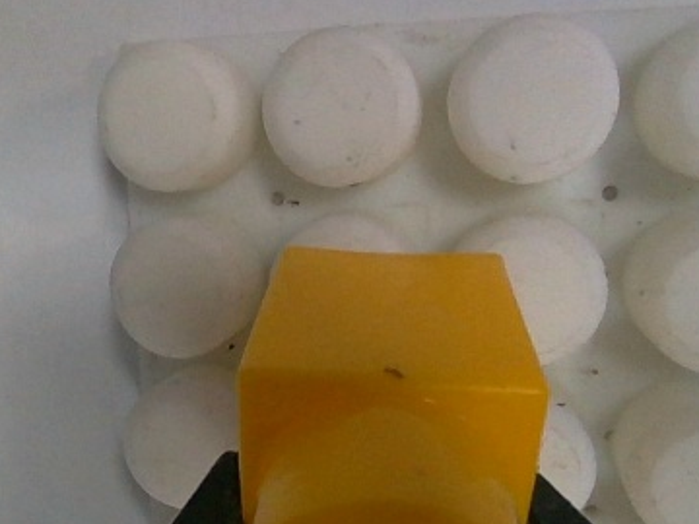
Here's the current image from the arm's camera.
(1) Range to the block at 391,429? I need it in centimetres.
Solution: 7.5
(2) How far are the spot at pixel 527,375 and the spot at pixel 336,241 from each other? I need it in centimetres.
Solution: 5.3
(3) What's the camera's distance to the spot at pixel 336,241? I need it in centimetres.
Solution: 12.7
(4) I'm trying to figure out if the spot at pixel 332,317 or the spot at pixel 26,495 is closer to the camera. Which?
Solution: spot at pixel 332,317
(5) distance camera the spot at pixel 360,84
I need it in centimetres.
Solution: 12.7
